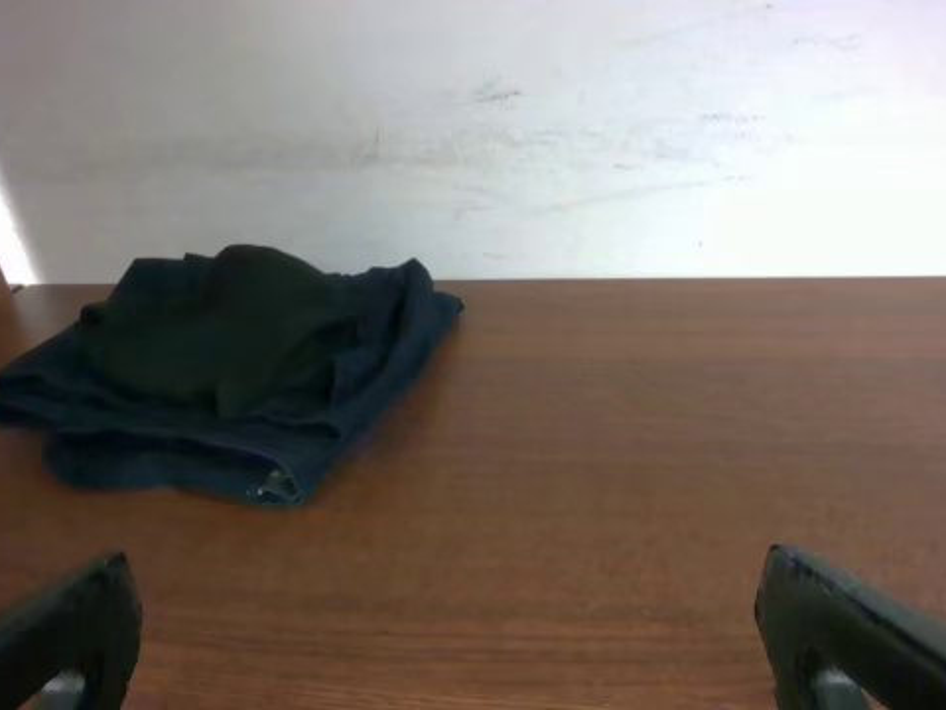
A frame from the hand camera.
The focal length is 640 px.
Ignoring sideways offset, the navy garment at pixel x=129, y=440 is ahead of the fingertips along the approach axis by 0.254 m.
In the left-right direction, the navy garment at pixel x=129, y=440 is displaced from the claw by 0.197 m left.
